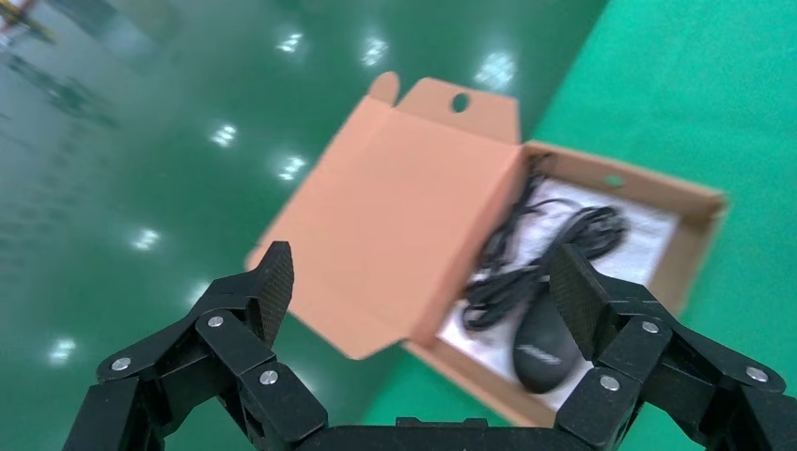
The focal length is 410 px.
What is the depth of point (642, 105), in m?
0.407
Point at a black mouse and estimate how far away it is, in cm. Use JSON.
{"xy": [546, 352], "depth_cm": 34.2}
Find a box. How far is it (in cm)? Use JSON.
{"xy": [361, 293], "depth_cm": 42.6}
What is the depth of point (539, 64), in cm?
48.3
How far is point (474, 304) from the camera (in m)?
0.396
